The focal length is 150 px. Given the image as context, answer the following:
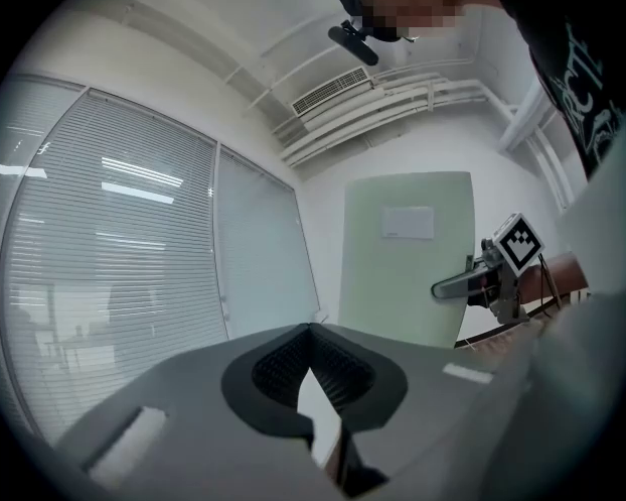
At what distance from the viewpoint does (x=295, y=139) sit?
2.12m

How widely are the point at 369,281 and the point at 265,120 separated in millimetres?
2752

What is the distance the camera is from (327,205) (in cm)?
215.5

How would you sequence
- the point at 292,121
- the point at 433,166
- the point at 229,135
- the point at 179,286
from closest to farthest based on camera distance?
the point at 179,286 → the point at 229,135 → the point at 433,166 → the point at 292,121

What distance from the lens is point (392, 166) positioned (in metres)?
1.79

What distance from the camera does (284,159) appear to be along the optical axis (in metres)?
2.06

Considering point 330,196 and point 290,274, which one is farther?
point 330,196

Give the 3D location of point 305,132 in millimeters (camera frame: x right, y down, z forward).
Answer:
(-122, -1840, 2026)

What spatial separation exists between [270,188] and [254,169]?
262 mm

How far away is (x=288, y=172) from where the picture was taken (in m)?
2.11

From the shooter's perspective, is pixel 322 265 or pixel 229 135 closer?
pixel 229 135

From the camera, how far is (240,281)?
0.94 meters

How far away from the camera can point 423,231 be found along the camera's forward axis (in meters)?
0.25

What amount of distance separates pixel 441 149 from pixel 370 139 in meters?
1.05

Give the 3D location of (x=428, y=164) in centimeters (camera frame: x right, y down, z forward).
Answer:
(152.5, -114.5, 157.1)

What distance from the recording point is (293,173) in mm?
2232

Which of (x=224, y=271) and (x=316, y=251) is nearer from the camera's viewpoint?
(x=224, y=271)

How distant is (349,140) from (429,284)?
268.5cm

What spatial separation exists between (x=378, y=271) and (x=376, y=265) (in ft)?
0.04

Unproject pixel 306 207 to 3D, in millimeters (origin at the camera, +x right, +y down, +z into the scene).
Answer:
(-102, -669, 2288)

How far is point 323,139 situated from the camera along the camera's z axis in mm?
1837

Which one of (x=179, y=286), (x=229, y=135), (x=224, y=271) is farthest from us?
(x=229, y=135)

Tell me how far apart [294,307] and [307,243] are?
2.906 ft
